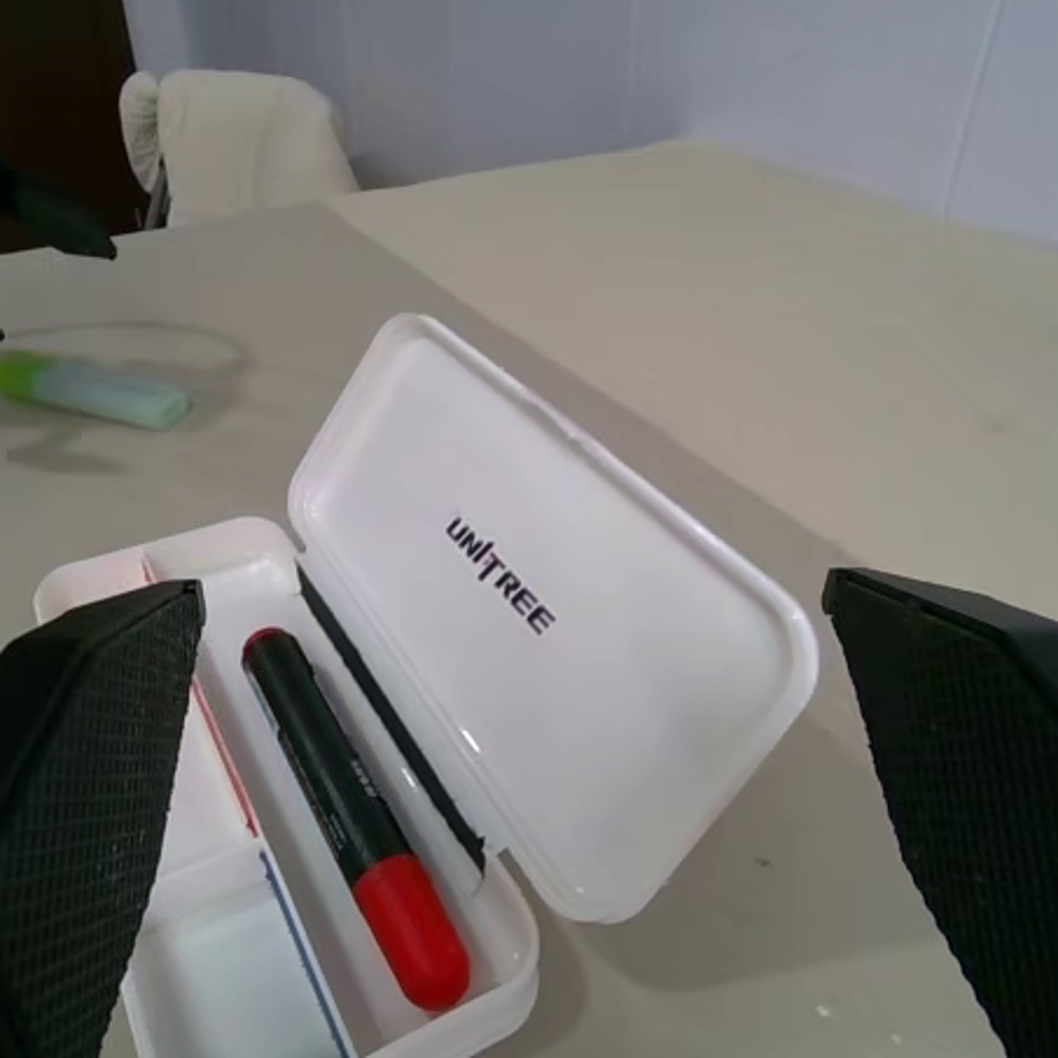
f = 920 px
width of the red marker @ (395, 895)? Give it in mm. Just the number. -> 17
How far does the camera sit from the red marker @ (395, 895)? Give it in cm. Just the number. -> 21.6
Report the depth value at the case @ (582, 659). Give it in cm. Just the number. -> 23.8
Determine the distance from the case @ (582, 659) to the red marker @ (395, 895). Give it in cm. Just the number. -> 7.4
